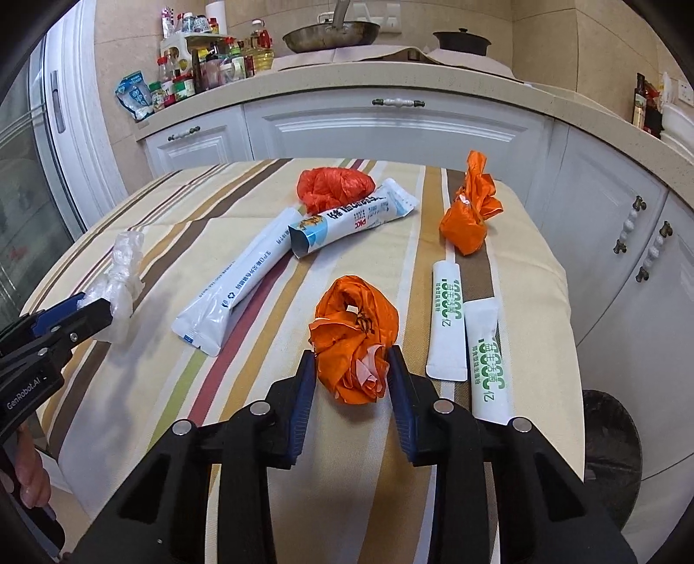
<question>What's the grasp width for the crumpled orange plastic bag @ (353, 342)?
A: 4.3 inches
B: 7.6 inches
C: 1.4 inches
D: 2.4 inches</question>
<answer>C: 1.4 inches</answer>
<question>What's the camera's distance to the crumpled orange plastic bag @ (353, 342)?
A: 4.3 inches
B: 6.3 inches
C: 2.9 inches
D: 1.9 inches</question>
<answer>A: 4.3 inches</answer>
